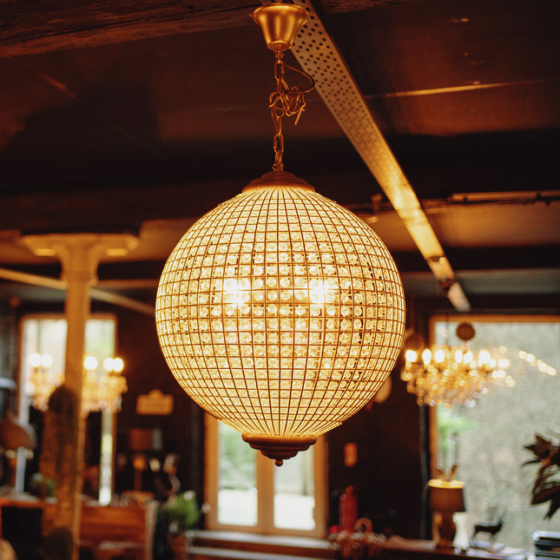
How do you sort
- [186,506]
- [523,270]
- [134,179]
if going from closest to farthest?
[134,179] < [523,270] < [186,506]

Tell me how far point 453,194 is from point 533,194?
44cm

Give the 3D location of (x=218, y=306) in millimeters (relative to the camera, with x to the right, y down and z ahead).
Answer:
(-132, 56, 1466)

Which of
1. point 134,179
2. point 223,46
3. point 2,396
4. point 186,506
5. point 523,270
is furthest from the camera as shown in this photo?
point 2,396

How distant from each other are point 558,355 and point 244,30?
771cm

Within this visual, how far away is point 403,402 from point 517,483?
1.77 meters

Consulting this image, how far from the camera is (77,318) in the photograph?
5.87 metres

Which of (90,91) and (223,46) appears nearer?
(223,46)

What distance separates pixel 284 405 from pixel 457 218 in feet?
14.5

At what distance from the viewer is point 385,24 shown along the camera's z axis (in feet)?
8.64

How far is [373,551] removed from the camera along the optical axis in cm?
784

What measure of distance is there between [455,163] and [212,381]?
3.02 meters

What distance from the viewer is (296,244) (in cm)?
148

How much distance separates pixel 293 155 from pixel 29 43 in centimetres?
226

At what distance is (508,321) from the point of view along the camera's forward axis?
30.5 ft

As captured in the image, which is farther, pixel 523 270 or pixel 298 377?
pixel 523 270

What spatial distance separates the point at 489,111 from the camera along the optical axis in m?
3.51

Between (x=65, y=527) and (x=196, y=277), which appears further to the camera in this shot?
(x=65, y=527)

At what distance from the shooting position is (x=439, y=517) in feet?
24.6

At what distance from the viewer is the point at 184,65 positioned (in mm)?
3010

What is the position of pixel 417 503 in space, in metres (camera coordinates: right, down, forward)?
(1.86, 3.03, 9.27)

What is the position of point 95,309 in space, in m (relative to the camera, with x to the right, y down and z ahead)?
(-3.05, 0.49, 11.26)

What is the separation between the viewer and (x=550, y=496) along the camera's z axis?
4.91 m
